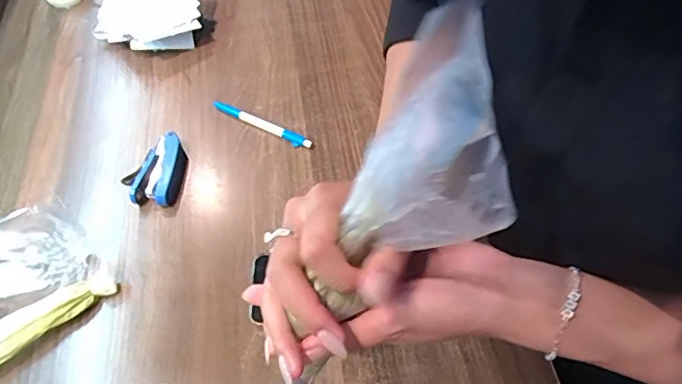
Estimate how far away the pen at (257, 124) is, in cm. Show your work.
Edges: (212, 104), (313, 147)
Real size across the line of sight ≈ 12.7 cm
Apparent size = √((313 − 212)² + (147 − 104)²) = 110 px
Focal length ≈ 510 px
Depth = focal length × real size ÷ apparent size = 510 × 12.7 ÷ 110 = 58.9 cm
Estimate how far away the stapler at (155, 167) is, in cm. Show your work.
Edges: (182, 144), (130, 201)
Real size across the line of sight ≈ 8.5 cm
Apparent size = √((182 − 130)² + (201 − 144)²) = 77 px
Depth = focal length × real size ÷ apparent size = 510 × 8.5 ÷ 77 = 56.3 cm
